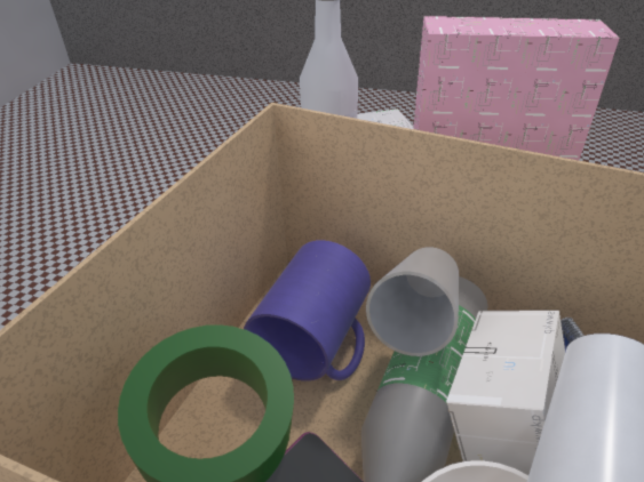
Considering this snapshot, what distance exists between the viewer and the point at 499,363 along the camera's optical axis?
1.326 ft

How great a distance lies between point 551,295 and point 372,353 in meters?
0.202

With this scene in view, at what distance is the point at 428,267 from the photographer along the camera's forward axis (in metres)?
0.447

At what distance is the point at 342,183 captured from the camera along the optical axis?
580mm

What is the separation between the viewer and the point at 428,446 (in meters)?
0.418

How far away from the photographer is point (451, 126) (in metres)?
0.614

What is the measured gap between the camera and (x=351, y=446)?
490 mm

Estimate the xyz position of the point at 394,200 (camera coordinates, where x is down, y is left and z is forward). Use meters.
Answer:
(-0.043, -0.078, 0.565)

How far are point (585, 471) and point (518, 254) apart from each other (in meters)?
0.284

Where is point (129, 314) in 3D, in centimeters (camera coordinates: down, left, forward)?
(5.8, 14.9, 42.5)

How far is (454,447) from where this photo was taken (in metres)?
0.484

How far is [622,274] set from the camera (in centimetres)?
50.3

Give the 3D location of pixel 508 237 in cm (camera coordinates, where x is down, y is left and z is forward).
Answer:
(-0.4, -19.1, 53.2)

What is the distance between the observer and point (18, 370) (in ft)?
1.112
